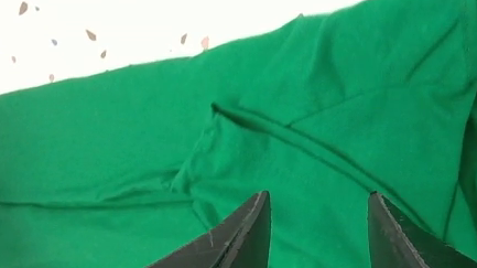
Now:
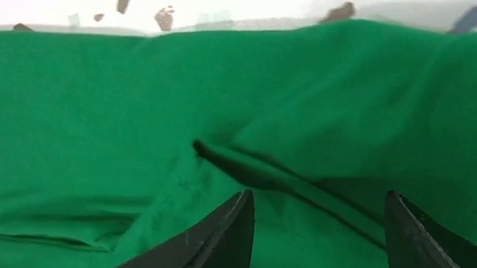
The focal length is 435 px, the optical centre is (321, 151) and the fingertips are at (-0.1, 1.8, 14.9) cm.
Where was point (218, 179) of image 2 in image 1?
[225, 125]
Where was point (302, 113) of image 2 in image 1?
[269, 76]
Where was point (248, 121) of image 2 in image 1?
[245, 91]
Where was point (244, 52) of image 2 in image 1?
[241, 50]
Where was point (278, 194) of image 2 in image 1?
[263, 135]
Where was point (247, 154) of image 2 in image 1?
[245, 111]
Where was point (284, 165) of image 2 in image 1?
[266, 114]
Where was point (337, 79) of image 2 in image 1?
[284, 51]
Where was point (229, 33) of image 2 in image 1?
[236, 42]
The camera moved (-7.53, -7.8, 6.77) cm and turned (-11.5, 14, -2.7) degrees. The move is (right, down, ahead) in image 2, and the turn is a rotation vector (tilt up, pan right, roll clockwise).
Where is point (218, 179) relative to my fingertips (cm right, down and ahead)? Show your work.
Same point in image 1: (225, 125)
Lens distortion: small
Corrected for the turn = (225, 125) rotated by (11.5, -14, 2.7) degrees = (102, 20)
Disparity in y = 20 - 179 = -159 px
Pixels from centre = 20 - 151 = -131 px
Depth = (focal length * move down - pixels from centre * move ahead) / disparity = (435 * (-7.8) - (-131) * 6.77) / (-159) = (-3393 - (-886.87)) / (-159) = -2506.13 / (-159) = 15.8 cm
Right of the camera = (x - centre x) * depth / focal length = (218 - 321) * 15.8 / 435 = -3.7 cm
Down from the camera = (y - centre y) * depth / focal length = (179 - 151) * 15.8 / 435 = 1.0 cm
Offset = (right, down, depth) - fingertips = (-3.7, 1.0, 15.8) - (-0.1, 1.8, 14.9) = (-3.6, -0.8, 0.9) cm
Is that point where the fingertips would close? maybe
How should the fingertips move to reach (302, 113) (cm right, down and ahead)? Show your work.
Same point in image 1: (269, 76)
Lens distortion: small
Corrected for the turn = (269, 76) rotated by (11.5, -14, 2.7) degrees = (155, -32)
Disparity in x = 155 - 302 = -147 px
Pixels from centre = 155 - 321 = -166 px
Depth = (focal length * move right - pixels from centre * move ahead) / disparity = (435 * (-7.53) - (-166) * 6.77) / (-147) = (-3275.55 - (-1123.82)) / (-147) = -2151.73 / (-147) = 14.6 cm
Right of the camera = (x - centre x) * depth / focal length = (302 - 321) * 14.6 / 435 = -0.6 cm
Down from the camera = (y - centre y) * depth / focal length = (113 - 151) * 14.6 / 435 = -1.3 cm
Offset = (right, down, depth) - fingertips = (-0.6, -1.3, 14.6) - (-0.1, 1.8, 14.9) = (-0.5, -3.1, -0.3) cm
Is that point where the fingertips would close? no
